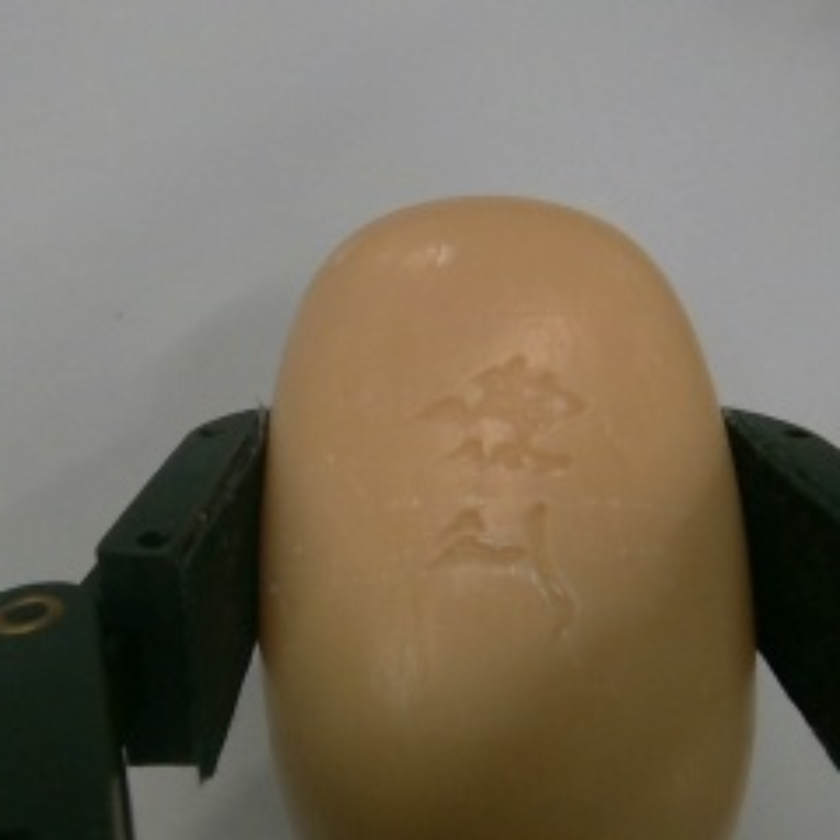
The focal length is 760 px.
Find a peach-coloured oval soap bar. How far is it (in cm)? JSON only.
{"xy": [509, 624], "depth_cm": 7.1}
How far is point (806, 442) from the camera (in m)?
0.086
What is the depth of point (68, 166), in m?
0.170
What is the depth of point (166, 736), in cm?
6.9
